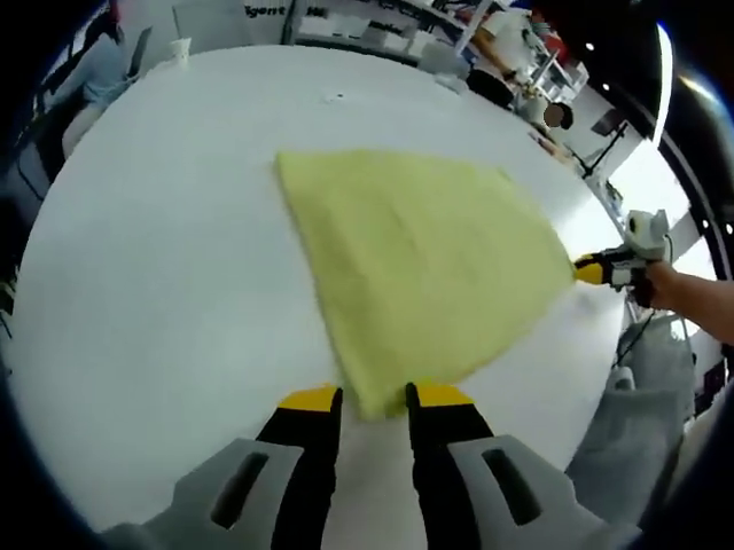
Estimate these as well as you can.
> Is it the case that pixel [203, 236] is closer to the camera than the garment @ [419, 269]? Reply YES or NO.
YES
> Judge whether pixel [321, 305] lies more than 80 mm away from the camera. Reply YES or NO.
YES
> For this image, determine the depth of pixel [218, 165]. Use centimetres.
16.9
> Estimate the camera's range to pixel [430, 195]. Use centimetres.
23.2
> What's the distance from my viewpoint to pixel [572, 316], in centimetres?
23.6
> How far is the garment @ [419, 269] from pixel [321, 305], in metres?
0.077
